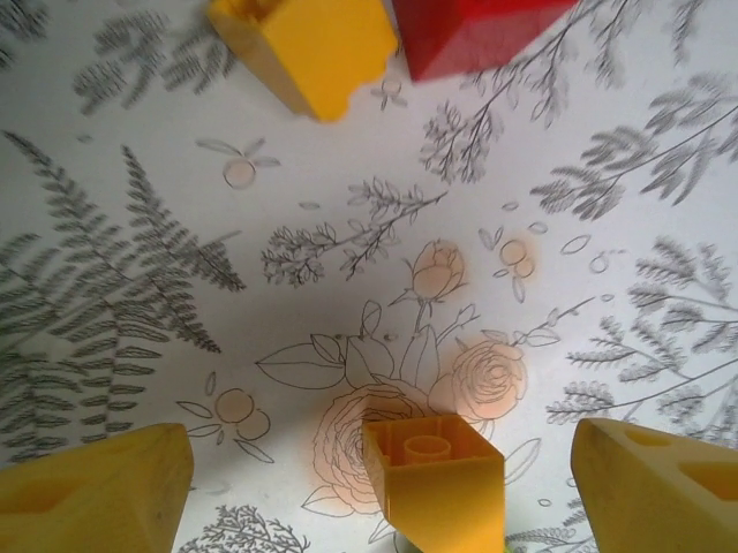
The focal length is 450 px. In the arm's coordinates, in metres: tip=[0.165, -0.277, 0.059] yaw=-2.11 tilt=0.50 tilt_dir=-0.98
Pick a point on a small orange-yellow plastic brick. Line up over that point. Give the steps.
Small orange-yellow plastic brick: pixel (432, 478)
Spot straight below the gripper: (348, 390)
Offset right in the image ≈ 0.016 m
Offset up in the image ≈ -0.015 m
Image right, in the arm's axes = (cos(yaw), sin(yaw)) = (cos(-2.11), sin(-2.11)) = (-0.513, -0.858)
Image up, in the arm's axes = (-sin(yaw), cos(yaw)) = (0.858, -0.513)
Move = offset right · image right + offset up · image up = 0.016 · (-0.513, -0.858) + (-0.015) · (0.858, -0.513) = (-0.021, -0.006) m
New position = tip + move = (0.165, -0.277) + (-0.021, -0.006) = (0.144, -0.283) m
Distance to move = √((-0.021)² + (-0.006)²) = 0.022 m
Lined up before moving (within 0.02 m)? 0.022 ≥ 0.02, so no
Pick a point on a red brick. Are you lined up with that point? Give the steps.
Red brick: pixel (473, 29)
Spot straight below the gripper: (348, 390)
Offset right in the image ≈ 0.025 m
Offset up in the image ≈ 0.093 m
Image right, in the arm's axes = (cos(yaw), sin(yaw)) = (cos(-2.11), sin(-2.11)) = (-0.513, -0.858)
Image up, in the arm's axes = (-sin(yaw), cos(yaw)) = (0.858, -0.513)
Move = offset right · image right + offset up · image up = 0.025 · (-0.513, -0.858) + 0.093 · (0.858, -0.513) = (0.067, -0.069) m
New position = tip + move = (0.165, -0.277) + (0.067, -0.069) = (0.232, -0.346) m
Distance to move = √(0.067² + (-0.069)²) = 0.096 m
Lined up (within 0.02 m)? 0.096 ≥ 0.02, so no
